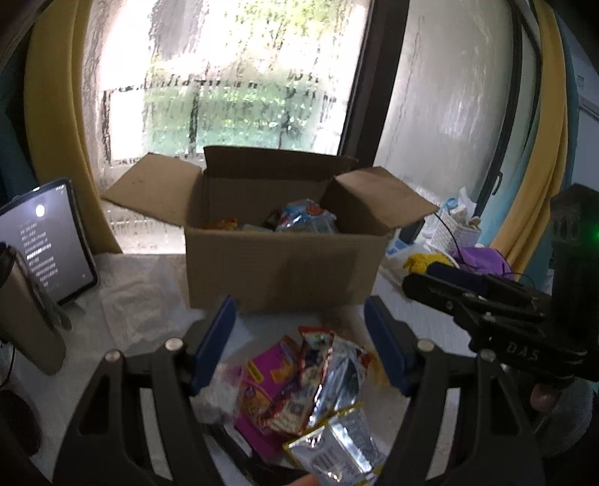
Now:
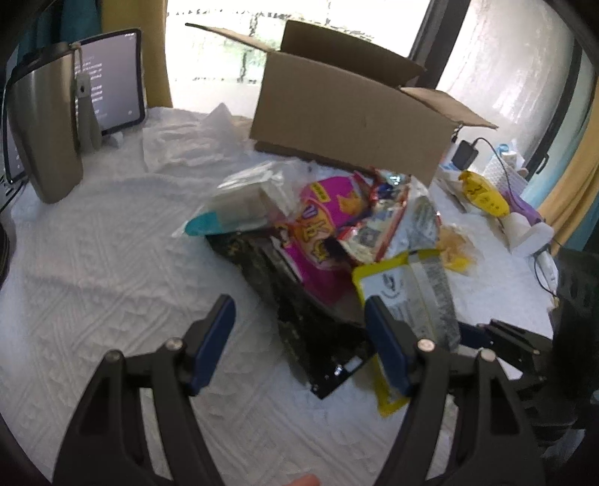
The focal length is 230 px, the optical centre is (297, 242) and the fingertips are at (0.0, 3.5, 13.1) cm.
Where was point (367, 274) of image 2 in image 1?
[295, 440]
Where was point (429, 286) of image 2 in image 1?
[348, 436]
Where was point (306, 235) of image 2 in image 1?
[250, 411]
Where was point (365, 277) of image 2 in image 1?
[294, 443]
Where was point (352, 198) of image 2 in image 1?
[285, 366]
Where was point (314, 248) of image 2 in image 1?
[257, 421]
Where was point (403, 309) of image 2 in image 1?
[325, 456]
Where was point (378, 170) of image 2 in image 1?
[304, 334]
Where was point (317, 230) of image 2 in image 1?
[257, 407]
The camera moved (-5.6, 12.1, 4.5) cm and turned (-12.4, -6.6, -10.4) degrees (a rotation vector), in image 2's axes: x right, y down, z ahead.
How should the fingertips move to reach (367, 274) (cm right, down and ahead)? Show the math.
Same point in image 1: (295, 440)
Lens distortion: too large to triangulate
Estimated depth: about 13.2 cm
Right of the camera: about 4.2 cm
Down from the camera: about 1.9 cm
Offset = (right, down, depth) - fingertips = (4.2, 1.9, 13.2) - (0.0, 3.5, 13.1) = (4.2, -1.6, 0.1) cm
Between the fingers? maybe
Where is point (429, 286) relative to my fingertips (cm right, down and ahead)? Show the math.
Same point in image 1: (348, 436)
Lens distortion: too large to triangulate
Estimated depth: about 13.8 cm
Right of the camera: about 9.2 cm
Down from the camera: about 3.1 cm
Offset = (right, down, depth) - fingertips = (9.2, 3.1, 13.8) - (0.0, 3.5, 13.1) = (9.2, -0.4, 0.7) cm
Between the fingers? no
